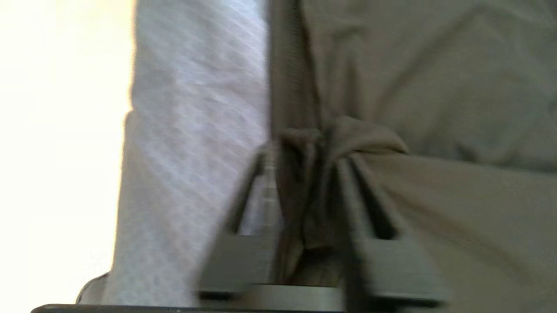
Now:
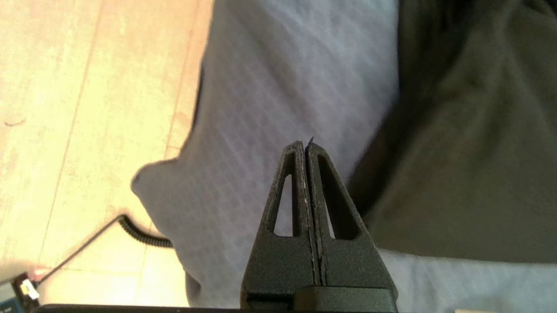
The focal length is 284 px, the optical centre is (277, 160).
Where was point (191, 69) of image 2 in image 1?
hidden
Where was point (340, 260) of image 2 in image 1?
on the gripper
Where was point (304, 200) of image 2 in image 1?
on the gripper
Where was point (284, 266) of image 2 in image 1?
on the gripper
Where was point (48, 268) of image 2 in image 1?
out of view
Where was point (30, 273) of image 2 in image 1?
out of view
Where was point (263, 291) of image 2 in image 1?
on the gripper
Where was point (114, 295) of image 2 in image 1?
out of view
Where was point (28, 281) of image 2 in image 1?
out of view
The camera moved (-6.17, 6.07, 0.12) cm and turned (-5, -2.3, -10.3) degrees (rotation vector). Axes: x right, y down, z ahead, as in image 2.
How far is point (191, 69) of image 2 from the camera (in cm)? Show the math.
Match in image 1: hidden, so can't triangulate
Depth by eye ≈ 74.9 cm
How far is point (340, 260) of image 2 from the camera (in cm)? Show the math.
Match in image 1: it moves with the camera, so can't triangulate
Depth by eye ≈ 7.7 cm
